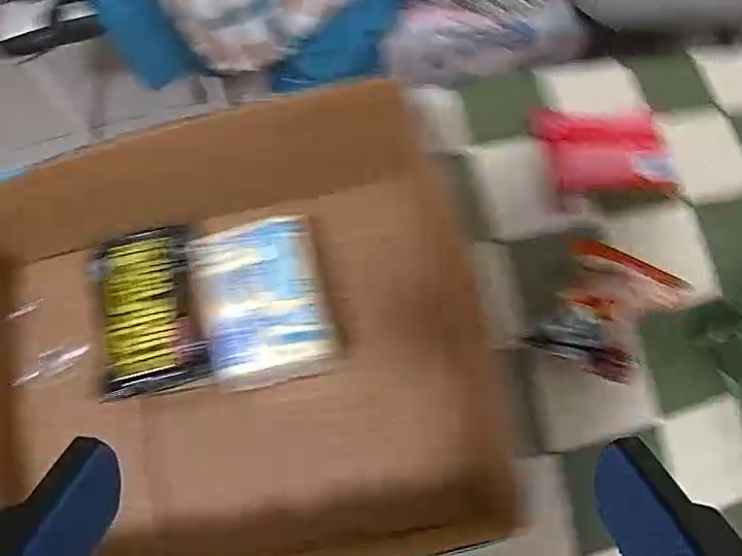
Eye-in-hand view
Which way should I push the red packet at (607, 151) to get it closer to the black-and-yellow packet at (147, 314): left or right, from the camera's view?
1. left
2. right
=> 1.
Suppose the blue packet at (268, 304) stays put and the black-and-yellow packet at (147, 314) is blown away from it. Would the black-and-yellow packet at (147, 314) drift to the right in the photo?
1. yes
2. no
=> 2.
After a horizontal flip of the picture, would the red packet at (607, 151) sit further to the left or right than the blue packet at (268, 304)?
1. right
2. left
=> 2.
